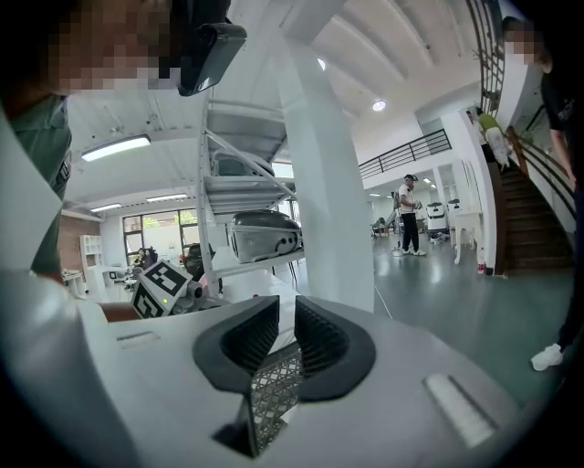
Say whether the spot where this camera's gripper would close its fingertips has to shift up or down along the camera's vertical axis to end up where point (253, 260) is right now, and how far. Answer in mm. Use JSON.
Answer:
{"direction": "down", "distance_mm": 100}

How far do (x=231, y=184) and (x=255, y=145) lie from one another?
563mm

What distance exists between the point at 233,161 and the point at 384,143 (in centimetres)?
615.2

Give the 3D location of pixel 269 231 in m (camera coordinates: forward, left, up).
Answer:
(0.700, 0.106, -0.017)

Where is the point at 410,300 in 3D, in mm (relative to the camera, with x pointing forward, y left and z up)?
(1000, -1182, -708)

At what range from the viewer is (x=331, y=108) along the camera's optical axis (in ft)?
1.83

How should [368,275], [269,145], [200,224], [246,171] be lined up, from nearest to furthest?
1. [200,224]
2. [368,275]
3. [246,171]
4. [269,145]

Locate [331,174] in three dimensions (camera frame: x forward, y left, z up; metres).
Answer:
(0.502, -0.162, 0.212)

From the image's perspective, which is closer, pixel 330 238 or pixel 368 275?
pixel 330 238

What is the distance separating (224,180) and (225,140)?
0.51 metres

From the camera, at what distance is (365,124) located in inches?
178.58

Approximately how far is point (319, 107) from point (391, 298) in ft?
5.61

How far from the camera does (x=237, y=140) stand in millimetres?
882

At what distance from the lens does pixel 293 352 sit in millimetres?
481

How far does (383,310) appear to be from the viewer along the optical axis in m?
1.00

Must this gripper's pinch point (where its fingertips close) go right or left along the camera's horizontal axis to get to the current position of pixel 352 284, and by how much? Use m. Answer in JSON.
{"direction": "right", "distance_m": 0.268}

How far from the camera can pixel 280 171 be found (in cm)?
510.6

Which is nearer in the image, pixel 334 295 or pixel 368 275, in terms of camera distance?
pixel 334 295

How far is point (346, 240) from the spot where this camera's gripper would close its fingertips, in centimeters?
46.5

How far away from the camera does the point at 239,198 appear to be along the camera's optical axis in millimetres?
983

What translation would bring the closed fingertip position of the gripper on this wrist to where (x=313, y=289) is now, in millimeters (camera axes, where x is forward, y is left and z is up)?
(523, -121, -244)

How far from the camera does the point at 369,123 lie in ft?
14.46

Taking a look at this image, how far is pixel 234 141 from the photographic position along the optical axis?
34.66 inches

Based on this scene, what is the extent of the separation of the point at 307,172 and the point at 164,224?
5.81 meters

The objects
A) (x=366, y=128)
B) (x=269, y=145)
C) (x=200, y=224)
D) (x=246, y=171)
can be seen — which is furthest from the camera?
(x=366, y=128)

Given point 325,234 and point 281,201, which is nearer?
point 325,234

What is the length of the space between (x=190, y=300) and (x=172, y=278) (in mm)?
47
